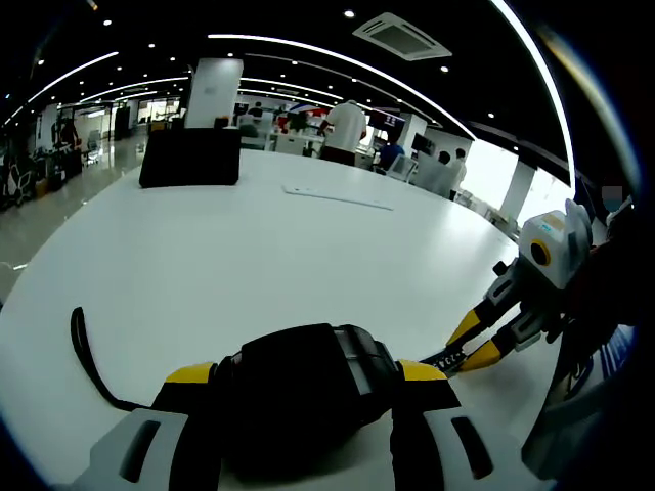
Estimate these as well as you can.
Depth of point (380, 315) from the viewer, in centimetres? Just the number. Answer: 20.3
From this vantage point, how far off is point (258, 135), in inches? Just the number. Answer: 98.2
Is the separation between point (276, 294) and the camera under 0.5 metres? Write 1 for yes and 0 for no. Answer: 1
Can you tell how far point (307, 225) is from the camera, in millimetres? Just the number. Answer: 319
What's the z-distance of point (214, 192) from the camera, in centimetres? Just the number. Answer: 34.5
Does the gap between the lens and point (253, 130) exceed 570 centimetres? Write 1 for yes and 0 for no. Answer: 0
